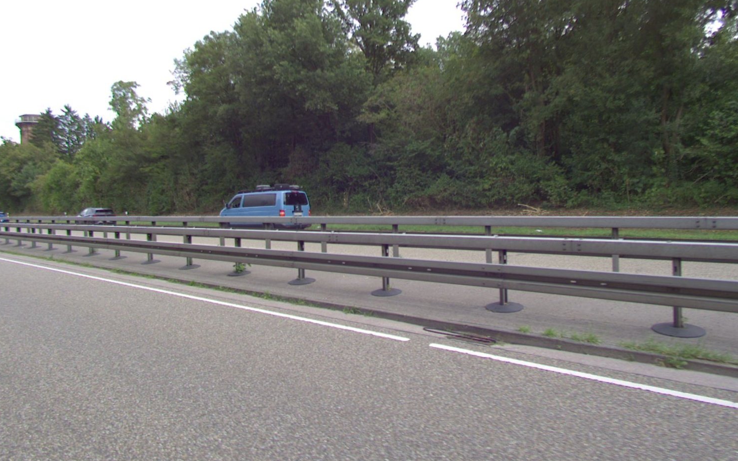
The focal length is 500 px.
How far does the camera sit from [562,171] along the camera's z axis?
23.7m

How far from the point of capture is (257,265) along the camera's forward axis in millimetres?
9559

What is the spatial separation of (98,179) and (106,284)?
56292 millimetres

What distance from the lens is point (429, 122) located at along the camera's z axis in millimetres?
33079

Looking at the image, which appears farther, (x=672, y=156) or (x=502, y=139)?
(x=502, y=139)

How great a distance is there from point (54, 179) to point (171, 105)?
1437 inches

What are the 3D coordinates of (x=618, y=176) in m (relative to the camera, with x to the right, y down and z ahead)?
(11.03, -2.36, 22.30)

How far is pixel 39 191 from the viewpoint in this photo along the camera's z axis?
2807 inches

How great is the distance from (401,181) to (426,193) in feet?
8.03

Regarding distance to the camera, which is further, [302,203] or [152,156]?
[152,156]

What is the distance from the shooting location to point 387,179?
104 feet

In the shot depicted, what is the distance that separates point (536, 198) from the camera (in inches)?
977

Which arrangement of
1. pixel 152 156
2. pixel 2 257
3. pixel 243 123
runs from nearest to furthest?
pixel 2 257 < pixel 243 123 < pixel 152 156

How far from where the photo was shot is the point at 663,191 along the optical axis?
70.1ft

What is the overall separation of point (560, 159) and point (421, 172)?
26.3 ft

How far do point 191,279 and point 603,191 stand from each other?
19355 mm

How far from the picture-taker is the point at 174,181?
45.3 meters

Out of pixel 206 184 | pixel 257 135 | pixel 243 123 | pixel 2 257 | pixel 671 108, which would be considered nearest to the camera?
pixel 2 257

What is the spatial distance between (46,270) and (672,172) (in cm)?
2351

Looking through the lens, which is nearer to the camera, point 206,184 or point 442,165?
point 442,165

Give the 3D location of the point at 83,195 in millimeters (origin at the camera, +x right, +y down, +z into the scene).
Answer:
(-37115, -4364, 63091)

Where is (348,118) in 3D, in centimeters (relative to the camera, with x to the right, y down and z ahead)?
(-144, -736, 3305)

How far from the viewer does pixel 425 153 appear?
91.4 feet
